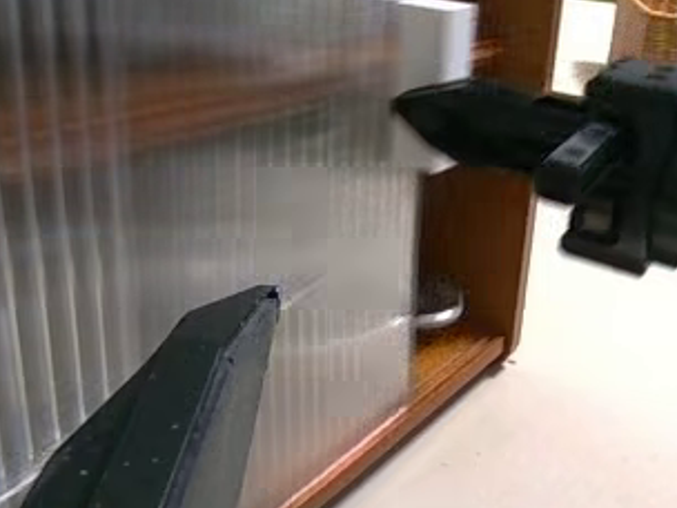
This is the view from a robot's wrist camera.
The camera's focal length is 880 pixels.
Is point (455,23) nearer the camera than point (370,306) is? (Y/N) Y.
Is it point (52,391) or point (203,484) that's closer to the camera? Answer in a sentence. For point (52,391) versus point (203,484), closer to the camera is point (203,484).
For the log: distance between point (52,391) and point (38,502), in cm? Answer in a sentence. A straight line from point (52,391) to point (38,502) would be 16.4 cm long.
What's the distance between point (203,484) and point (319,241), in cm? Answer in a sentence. Measured in 3D, the distance from point (203,484) to point (319,241) is 22.3 cm.
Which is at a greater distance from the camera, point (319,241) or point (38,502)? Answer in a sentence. Of point (319,241) and point (38,502), the one with the larger depth is point (319,241).
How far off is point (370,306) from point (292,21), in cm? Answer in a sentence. distance from point (292,21) to point (370,306) is roughly 12.2 cm
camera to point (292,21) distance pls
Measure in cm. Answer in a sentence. The distance between the lens and point (292,21) is 26.0 cm.
